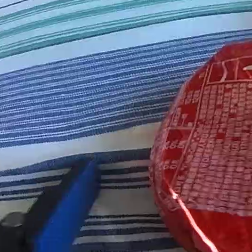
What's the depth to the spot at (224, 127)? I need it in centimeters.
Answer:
8 cm
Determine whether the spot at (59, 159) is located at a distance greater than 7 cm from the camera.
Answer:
yep
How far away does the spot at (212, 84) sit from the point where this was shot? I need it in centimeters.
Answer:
10 cm
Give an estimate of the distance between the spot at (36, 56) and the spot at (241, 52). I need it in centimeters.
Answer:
13 cm
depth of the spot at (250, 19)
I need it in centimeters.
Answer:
15 cm
